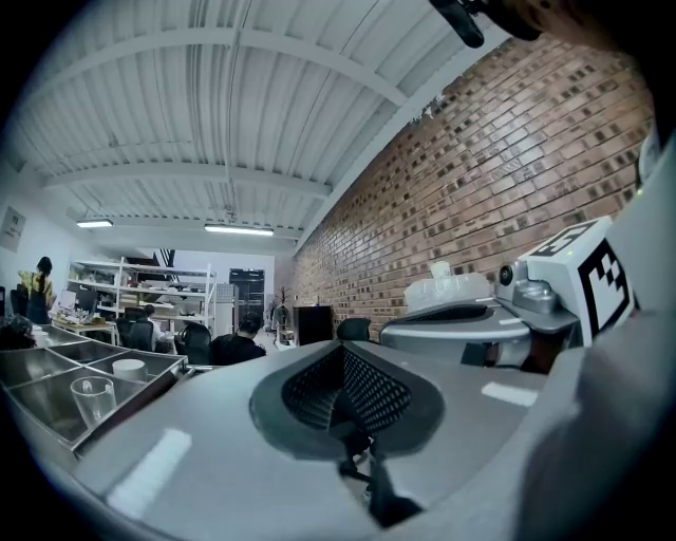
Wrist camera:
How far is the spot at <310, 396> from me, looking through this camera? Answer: The spot at <310, 396> sits 6.8 cm from the camera.
